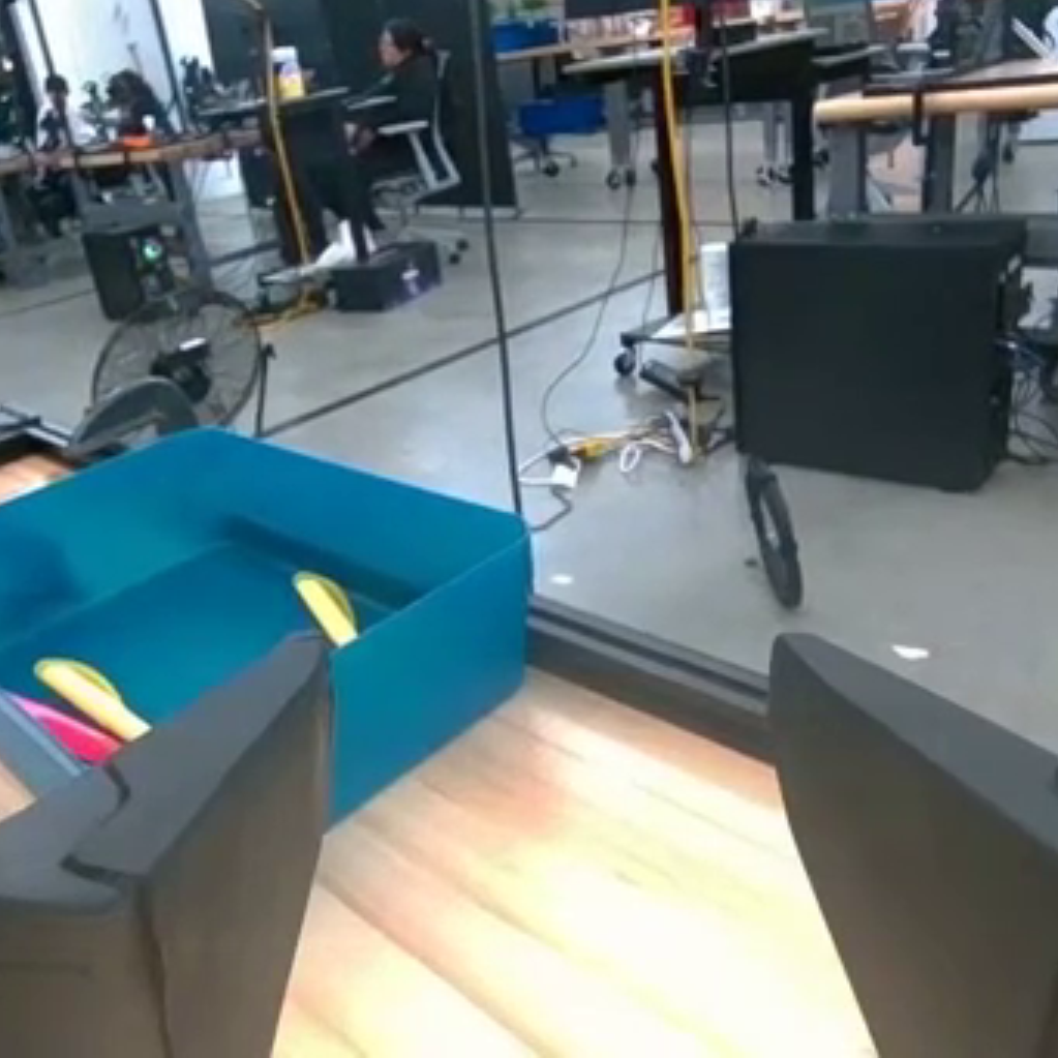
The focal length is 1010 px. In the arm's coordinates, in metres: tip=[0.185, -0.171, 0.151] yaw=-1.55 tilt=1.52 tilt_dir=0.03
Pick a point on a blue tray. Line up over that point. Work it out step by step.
Blue tray: at (209, 612)
Spot straight below the gripper: below the image
Offset right in the image ≈ -0.161 m
Offset up in the image ≈ 0.349 m
Image right, in the arm's axes = (cos(yaw), sin(yaw)) = (cos(-1.55), sin(-1.55)) = (0.021, -1.000)
Image up, in the arm's axes = (-sin(yaw), cos(yaw)) = (1.000, 0.021)
Move = offset right * image right + offset up * image up = -0.161 * (0.021, -1.000) + 0.349 * (1.000, 0.021) = (0.346, 0.168) m
New position = tip + move = (0.185, -0.171) + (0.346, 0.168) = (0.531, -0.003) m
Length of the move = sqrt(0.346^2 + 0.168^2) = 0.385 m
Lined up before the move (within 0.02 m)? 0.385 >= 0.02, so no
